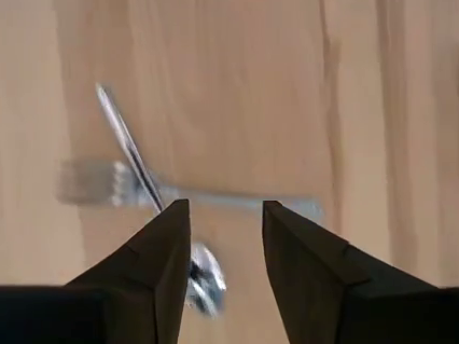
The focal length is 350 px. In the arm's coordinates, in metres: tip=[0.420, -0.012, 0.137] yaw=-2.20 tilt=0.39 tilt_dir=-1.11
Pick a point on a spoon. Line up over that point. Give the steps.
Spoon: pixel (137, 164)
Spot straight below the gripper: (178, 183)
Error right in the picture ~ -0.028 m
Error up in the picture ~ 0.014 m
Picture right, in the arm's axes = (cos(yaw), sin(yaw)) = (cos(-2.20), sin(-2.20)) = (-0.589, -0.808)
Picture up, in the arm's axes = (-sin(yaw), cos(yaw)) = (0.808, -0.589)
Move = error right * picture right + error up * picture up = -0.028 * (-0.589, -0.808) + 0.014 * (0.808, -0.589) = (0.028, 0.014) m
Goal = tip + move = (0.420, -0.012) + (0.028, 0.014) = (0.448, 0.002) m
Length of the move = sqrt(0.028**2 + 0.014**2) = 0.031 m
Lined up already (within 0.02 m)? 0.031 >= 0.02, so no
